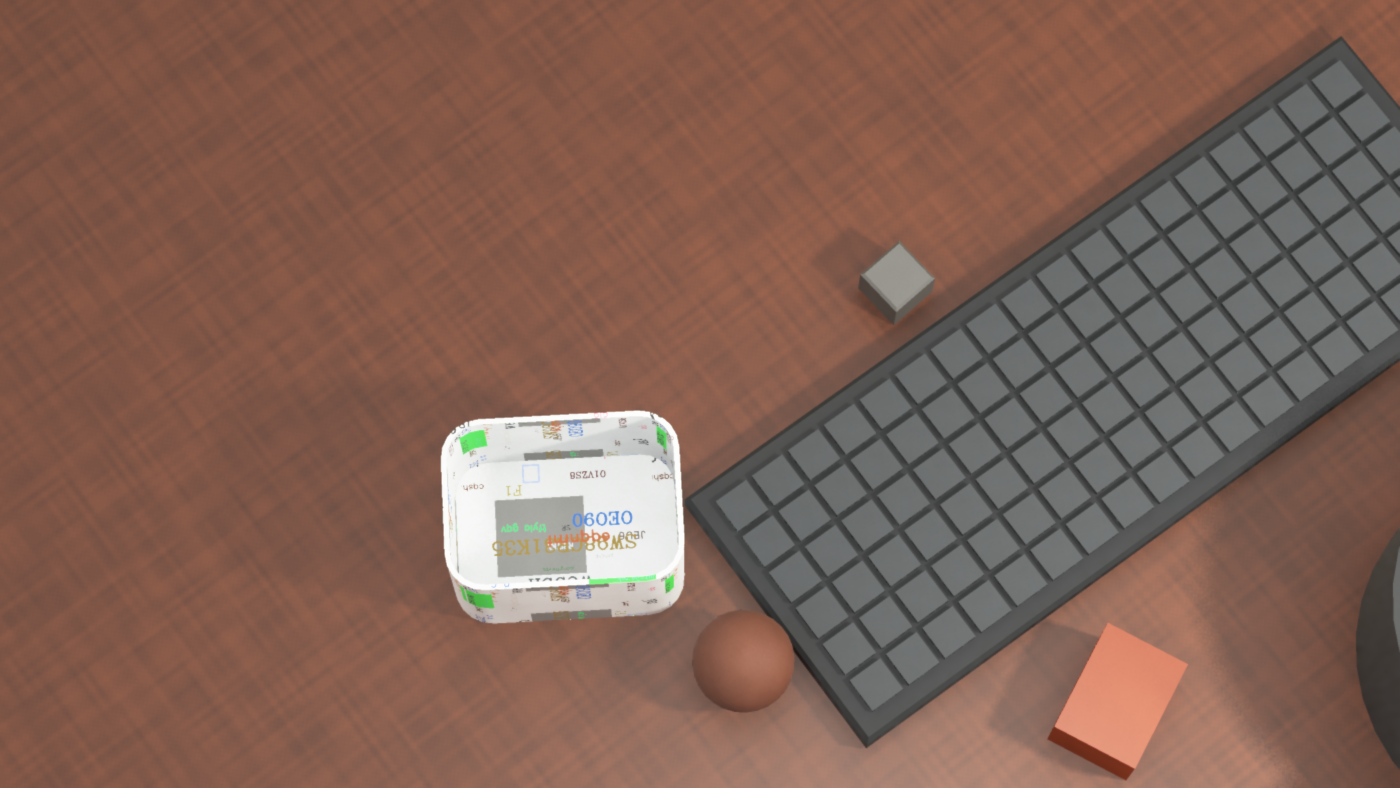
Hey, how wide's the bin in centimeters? About 10cm
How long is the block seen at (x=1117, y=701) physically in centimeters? About 5cm
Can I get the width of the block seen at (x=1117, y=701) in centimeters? About 4cm
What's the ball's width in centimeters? About 4cm
